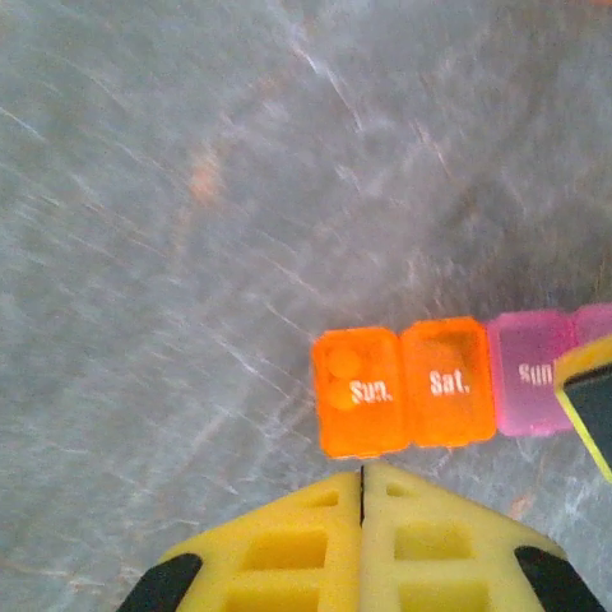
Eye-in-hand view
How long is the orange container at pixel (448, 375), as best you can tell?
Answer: 1.6 inches
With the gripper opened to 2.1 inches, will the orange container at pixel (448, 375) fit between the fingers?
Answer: Yep
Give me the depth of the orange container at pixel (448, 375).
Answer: 6.4 inches
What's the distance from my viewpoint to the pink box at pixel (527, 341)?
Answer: 6.5 inches
